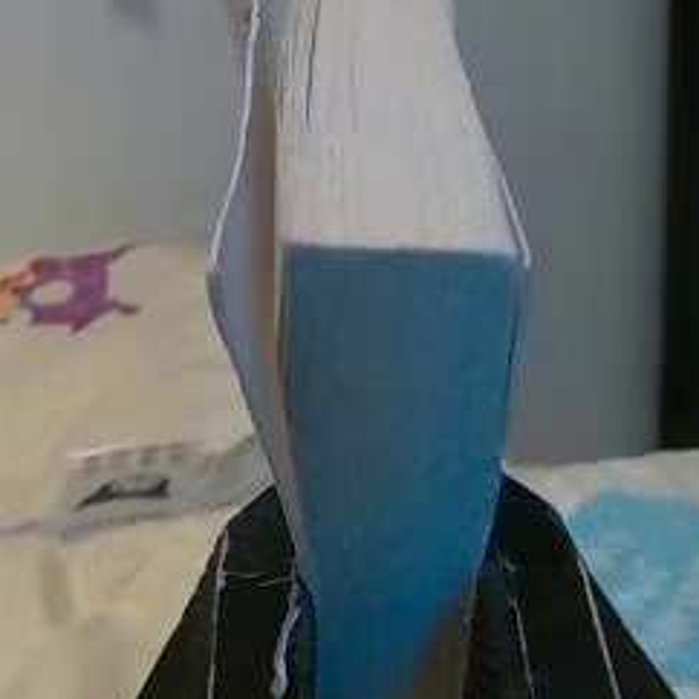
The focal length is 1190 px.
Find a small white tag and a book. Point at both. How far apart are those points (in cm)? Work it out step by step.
Small white tag: at (122, 483), depth ≈ 48.7 cm
Book: at (368, 246), depth ≈ 7.7 cm
Gap across the image ≈ 10.3 cm
Depth gap = 48.7 − 7.7 = 41.0 cm
Straight-line distance = √(gap across the image² + depth gap²) = √(10.3² + 41.0²) = 42.3 cm
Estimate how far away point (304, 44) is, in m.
0.102
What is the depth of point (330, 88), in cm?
9.5
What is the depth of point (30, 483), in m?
0.564
